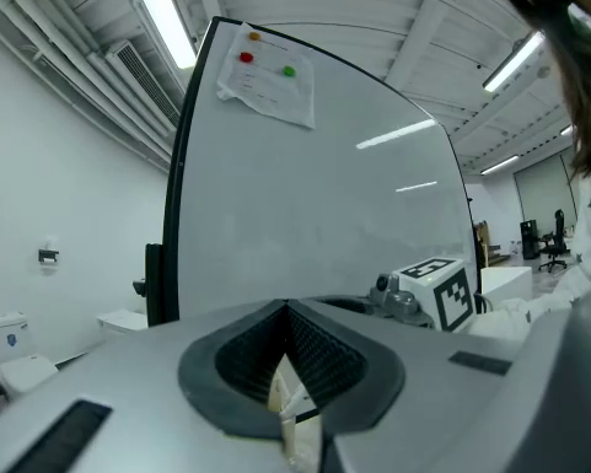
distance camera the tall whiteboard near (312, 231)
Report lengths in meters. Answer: around 0.269 meters
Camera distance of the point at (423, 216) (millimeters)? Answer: around 410 millimeters
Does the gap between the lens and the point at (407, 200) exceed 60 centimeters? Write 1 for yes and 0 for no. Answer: 0
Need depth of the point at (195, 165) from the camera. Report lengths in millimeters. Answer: around 204 millimeters
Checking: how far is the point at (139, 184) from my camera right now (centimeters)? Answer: around 178.4 centimeters
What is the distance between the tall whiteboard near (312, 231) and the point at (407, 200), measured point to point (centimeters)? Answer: around 26.4 centimeters
